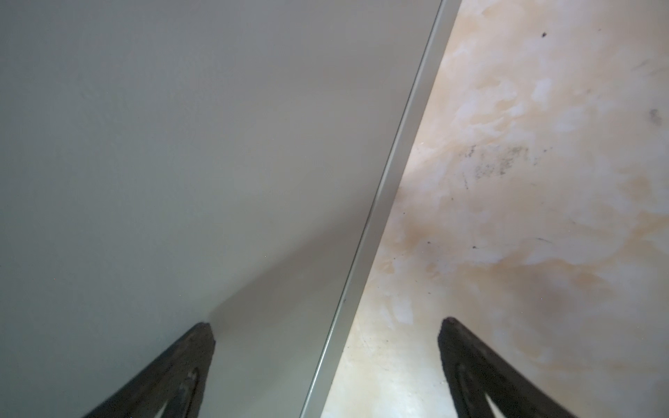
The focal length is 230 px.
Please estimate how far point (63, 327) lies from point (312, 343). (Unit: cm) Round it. Close to 12cm.
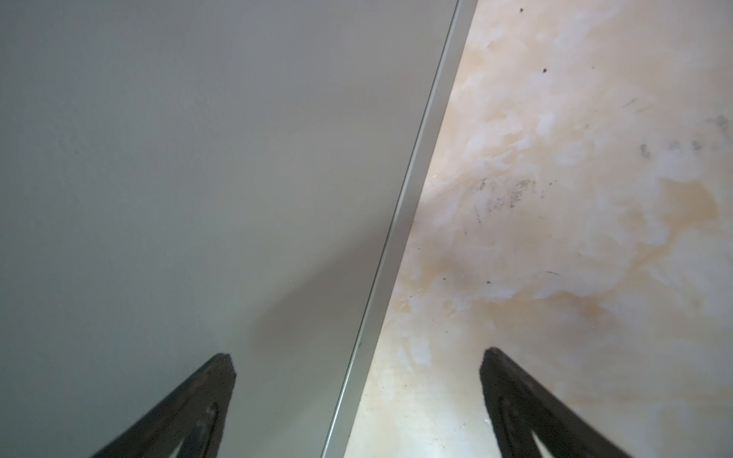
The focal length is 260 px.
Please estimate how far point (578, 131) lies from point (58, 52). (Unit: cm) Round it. Close to 20cm.
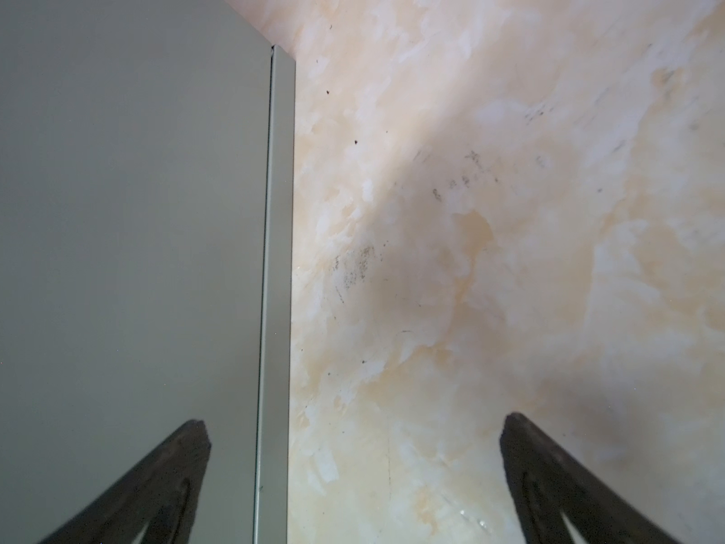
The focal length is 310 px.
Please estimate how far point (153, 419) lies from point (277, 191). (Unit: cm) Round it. Close to 14cm.
